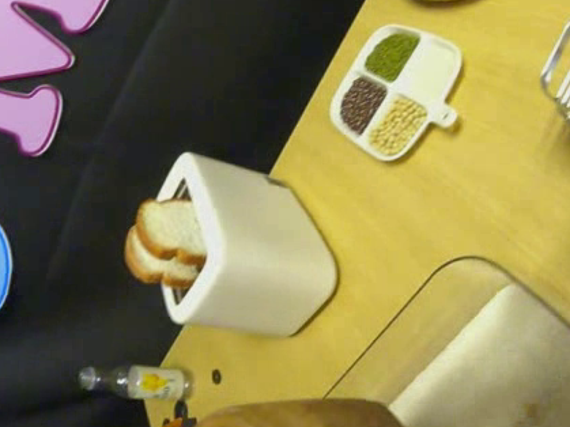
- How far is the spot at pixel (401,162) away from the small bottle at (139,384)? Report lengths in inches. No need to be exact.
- 20 inches
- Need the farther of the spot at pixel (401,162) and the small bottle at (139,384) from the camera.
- the small bottle at (139,384)
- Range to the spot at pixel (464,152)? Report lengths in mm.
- 399 millimetres
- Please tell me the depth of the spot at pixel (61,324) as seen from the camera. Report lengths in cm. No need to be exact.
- 71 centimetres
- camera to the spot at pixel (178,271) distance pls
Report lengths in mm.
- 422 millimetres
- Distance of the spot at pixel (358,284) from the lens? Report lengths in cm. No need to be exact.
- 47 centimetres
